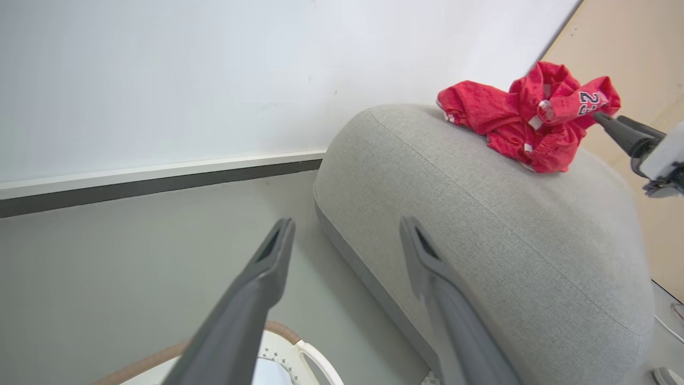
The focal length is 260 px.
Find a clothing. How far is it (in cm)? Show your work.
Location: (533, 119)
Edges: (502, 154), (548, 62)
Size in the image = √((548 - 502)² + (154 - 62)²) = 103 px
Physical size ≈ 16.1 cm
Distance from the camera = focal length · physical size / size in the image = 260 · 16.1 / 103 = 40.6 cm
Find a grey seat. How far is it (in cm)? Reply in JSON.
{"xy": [535, 233], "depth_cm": 32.8}
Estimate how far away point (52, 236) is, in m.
0.42
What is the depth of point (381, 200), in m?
0.43
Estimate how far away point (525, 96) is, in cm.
40.0
